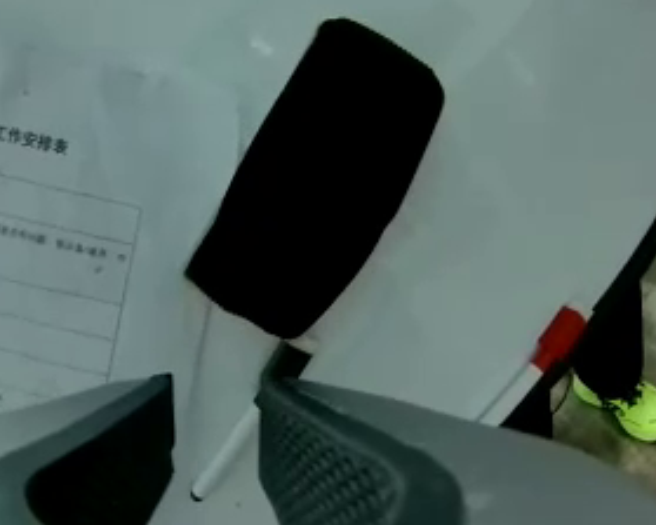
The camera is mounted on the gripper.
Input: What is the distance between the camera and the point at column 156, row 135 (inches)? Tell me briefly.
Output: About 5.0 in.
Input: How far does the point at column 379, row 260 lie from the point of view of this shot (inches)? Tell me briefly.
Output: That's 6.4 in.
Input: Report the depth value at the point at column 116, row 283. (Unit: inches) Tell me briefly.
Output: Approximately 5.5 in.
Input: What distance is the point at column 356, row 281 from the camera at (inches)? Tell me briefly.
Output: 6.4 in.
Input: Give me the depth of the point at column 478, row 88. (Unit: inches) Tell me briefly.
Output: Somewhere near 6.2 in.
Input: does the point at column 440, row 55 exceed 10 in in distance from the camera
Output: No
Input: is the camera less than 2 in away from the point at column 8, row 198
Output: No
